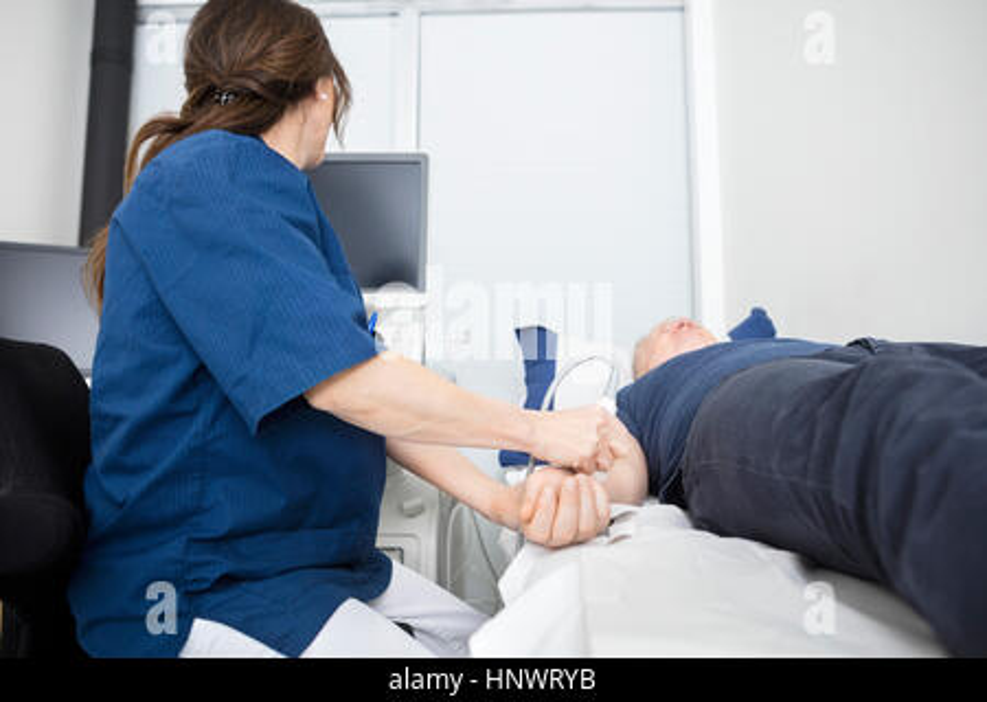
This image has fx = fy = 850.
Input: From the camera, how far is the blue scrub top?
Output: 42.2 inches
